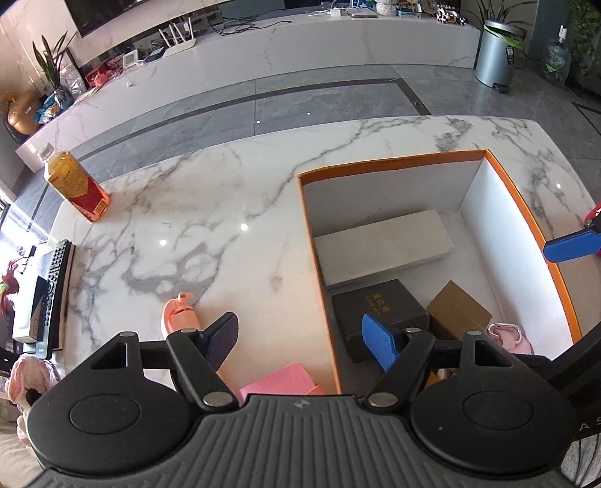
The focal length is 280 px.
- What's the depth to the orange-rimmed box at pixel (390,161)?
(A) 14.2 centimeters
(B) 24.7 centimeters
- B
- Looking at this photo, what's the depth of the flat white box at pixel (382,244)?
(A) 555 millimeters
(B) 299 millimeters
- B
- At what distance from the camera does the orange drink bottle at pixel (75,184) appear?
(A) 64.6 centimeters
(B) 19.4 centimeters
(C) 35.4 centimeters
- C
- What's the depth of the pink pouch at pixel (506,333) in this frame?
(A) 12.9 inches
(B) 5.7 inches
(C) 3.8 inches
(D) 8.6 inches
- D
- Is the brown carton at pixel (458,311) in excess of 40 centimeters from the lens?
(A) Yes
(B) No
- B
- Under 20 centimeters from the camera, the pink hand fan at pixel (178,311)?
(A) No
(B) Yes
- A
